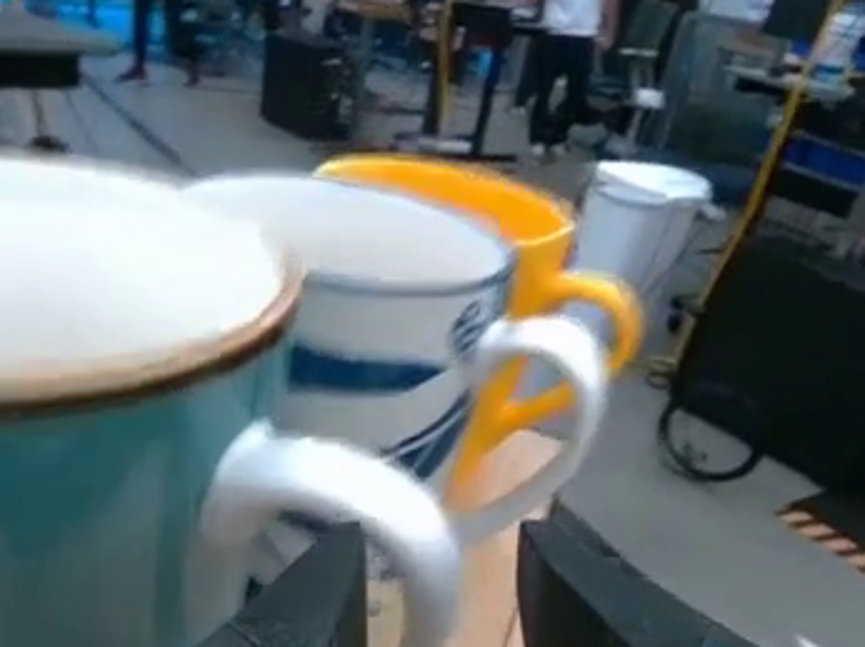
> A lid slides in horizontally and hides the orange mug located at (x=533, y=216) only after hiding the handle located at (x=283, y=473). From which side of the image does it enter: right or left?
left
> A gripper starting at the camera moves straight at a fixed speed. Which of the handle located at (x=283, y=473) or the orange mug located at (x=533, y=216) takes less time to reach?
the handle
> Someone behind the camera is looking at the orange mug located at (x=533, y=216). Which way should they turn their head to see the handle located at (x=283, y=473), left or right?
left
> With only the camera's flash as light, would the handle located at (x=283, y=473) receive less flash light than the orange mug located at (x=533, y=216)?
no
